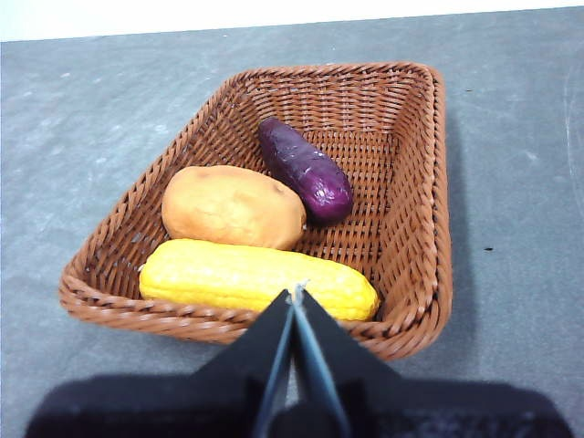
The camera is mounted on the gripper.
what depth is the spot at [342, 15] at
A: 322.4 centimeters B: 67.1 centimeters C: 147.1 centimeters
=> B
Find the depth of the spot at [459, 232].
A: 62.9 centimeters B: 13.3 centimeters C: 137.0 centimeters D: 28.9 centimeters
=> D
what depth is the spot at [197, 119] at
A: 16.7 centimeters B: 32.6 centimeters
=> B
Looking at this photo, what's the depth of the spot at [261, 213]?
A: 2.7 centimeters B: 5.5 centimeters C: 23.6 centimeters D: 11.4 centimeters
=> C
Please tell me the depth of the spot at [464, 375] as seen from the camera.
A: 21.4 centimeters B: 10.7 centimeters C: 5.3 centimeters
=> A
I want to know how far the spot at [162, 91] is from the camera.
A: 53.7 centimeters B: 28.8 centimeters C: 15.5 centimeters D: 8.3 centimeters
=> A
